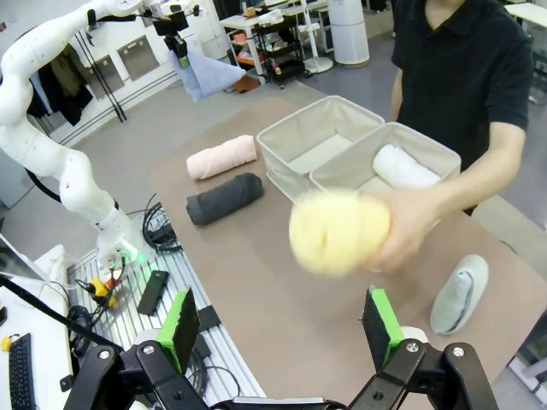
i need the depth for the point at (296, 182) Estimated at 71.3 centimeters.
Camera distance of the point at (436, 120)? Depth: 70.6 centimeters.
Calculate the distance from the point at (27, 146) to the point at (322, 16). Around 342.2 centimeters, point to point.
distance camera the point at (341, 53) About 301.5 centimeters.
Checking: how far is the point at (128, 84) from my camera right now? I'd estimate 367.9 centimeters.
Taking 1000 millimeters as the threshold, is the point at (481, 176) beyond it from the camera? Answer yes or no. no
